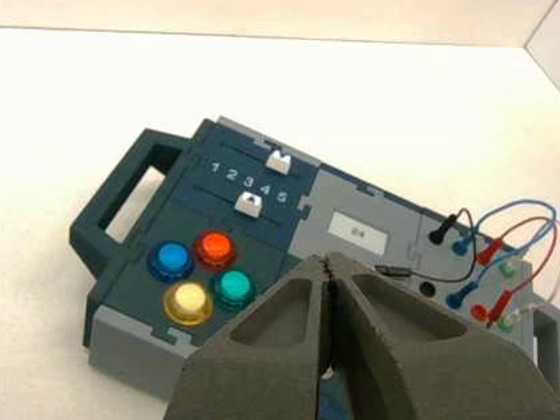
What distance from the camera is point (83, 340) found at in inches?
16.52

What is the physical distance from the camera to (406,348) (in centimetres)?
8.6

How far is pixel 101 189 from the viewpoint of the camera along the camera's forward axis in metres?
0.429

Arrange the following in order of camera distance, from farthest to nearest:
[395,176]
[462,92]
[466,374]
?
1. [462,92]
2. [395,176]
3. [466,374]

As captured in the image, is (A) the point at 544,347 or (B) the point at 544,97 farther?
(B) the point at 544,97

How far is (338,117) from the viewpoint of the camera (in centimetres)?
69.3

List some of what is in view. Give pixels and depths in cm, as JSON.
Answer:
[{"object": "yellow button", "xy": [188, 302], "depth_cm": 38.4}, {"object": "teal button", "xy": [234, 285], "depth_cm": 40.2}, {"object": "orange-red button", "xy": [214, 247], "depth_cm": 41.5}, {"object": "blue button", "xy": [169, 259], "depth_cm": 39.8}]

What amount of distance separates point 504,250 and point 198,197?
27.2cm

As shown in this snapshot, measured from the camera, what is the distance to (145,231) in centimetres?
41.5

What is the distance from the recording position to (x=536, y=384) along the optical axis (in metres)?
0.075

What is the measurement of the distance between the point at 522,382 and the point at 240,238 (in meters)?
0.368

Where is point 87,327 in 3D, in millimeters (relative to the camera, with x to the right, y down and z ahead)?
(-131, 80, 400)

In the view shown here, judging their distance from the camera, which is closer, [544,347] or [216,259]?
[216,259]

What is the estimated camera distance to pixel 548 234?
0.674m

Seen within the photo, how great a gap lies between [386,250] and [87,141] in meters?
0.303

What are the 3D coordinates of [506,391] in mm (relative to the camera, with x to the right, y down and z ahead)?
(29, 23, 74)

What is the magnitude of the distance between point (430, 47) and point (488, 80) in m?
0.101

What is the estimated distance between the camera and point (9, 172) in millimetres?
511
